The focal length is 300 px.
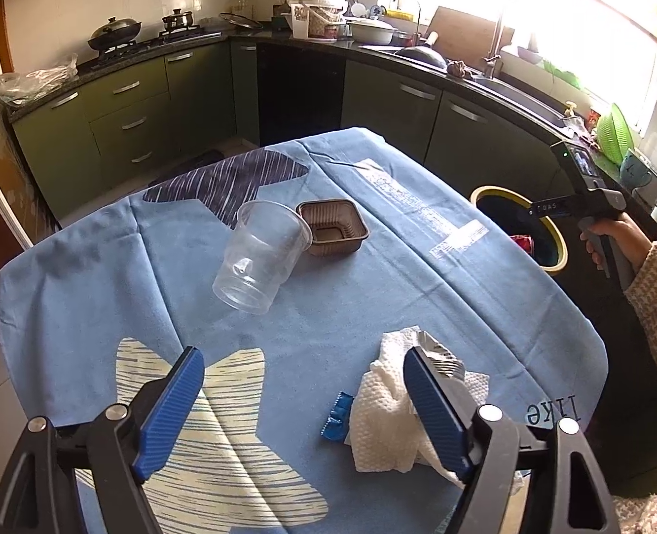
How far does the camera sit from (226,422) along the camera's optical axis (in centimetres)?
20.1

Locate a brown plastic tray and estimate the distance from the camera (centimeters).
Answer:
(332, 226), 35.0 centimeters

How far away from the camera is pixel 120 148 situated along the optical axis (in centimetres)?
123.8

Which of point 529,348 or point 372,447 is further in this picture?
point 529,348

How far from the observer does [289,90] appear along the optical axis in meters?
1.202

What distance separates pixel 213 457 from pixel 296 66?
134.3 cm

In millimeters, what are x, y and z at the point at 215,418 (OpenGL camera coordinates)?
(-85, -117, -201)

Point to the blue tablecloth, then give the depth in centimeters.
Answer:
(108, 271), 27.2 centimeters

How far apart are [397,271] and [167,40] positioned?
176.5 cm

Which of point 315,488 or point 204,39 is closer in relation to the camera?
point 315,488

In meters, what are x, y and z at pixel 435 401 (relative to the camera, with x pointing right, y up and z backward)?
(0.035, -0.043, -0.087)

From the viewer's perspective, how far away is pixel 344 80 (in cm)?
97.2

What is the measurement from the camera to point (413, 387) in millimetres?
105

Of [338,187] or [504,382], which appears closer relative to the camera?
[504,382]

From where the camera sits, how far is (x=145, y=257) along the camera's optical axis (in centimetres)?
29.1

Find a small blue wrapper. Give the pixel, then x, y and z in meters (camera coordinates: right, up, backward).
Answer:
(338,417), at (0.009, -0.112, -0.208)

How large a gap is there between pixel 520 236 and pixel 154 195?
2.159 feet

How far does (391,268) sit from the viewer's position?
31.8 cm

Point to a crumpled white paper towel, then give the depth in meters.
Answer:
(384, 418), 0.191 meters

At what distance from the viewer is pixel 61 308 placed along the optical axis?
0.768 feet

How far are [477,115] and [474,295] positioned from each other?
0.658 metres

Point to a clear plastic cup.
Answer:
[261,256]
